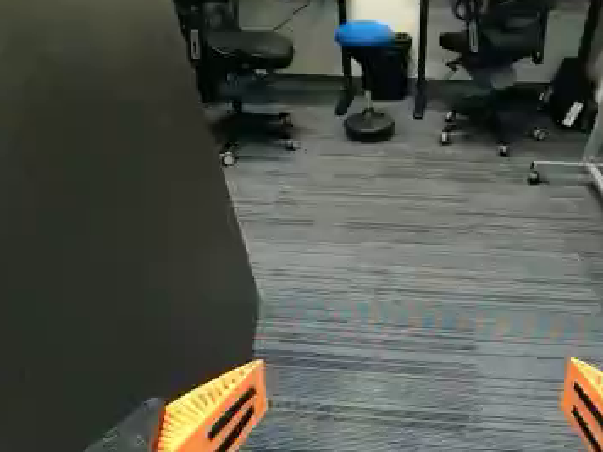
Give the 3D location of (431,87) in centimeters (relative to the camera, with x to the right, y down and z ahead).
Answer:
(102.3, -109.8, 320.2)

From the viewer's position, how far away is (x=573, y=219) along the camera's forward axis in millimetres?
1618

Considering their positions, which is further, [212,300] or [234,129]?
[234,129]

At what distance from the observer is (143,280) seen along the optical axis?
0.703 m

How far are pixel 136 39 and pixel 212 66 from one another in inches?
60.66

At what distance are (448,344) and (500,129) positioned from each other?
1638 mm

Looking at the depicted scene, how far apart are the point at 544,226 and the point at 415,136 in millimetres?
1132

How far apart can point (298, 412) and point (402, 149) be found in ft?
5.668

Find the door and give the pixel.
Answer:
(33, 144)

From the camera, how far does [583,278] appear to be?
1308mm

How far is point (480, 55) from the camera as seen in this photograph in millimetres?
2074

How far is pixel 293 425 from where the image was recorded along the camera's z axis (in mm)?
1064

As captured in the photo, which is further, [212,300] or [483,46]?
[483,46]

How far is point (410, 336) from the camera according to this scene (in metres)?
1.241

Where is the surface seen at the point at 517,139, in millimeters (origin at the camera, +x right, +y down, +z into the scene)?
(1324, -552, 2354)

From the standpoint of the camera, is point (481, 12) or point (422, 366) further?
point (481, 12)

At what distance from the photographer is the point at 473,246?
1.564m

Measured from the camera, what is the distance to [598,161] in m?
1.990
